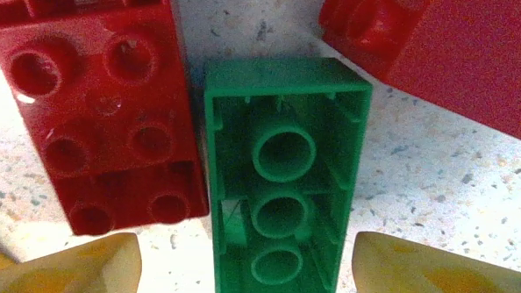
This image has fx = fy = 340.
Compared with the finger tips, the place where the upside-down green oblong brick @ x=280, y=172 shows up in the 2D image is higher.
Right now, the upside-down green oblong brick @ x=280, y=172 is 0.03 metres from the gripper tips.
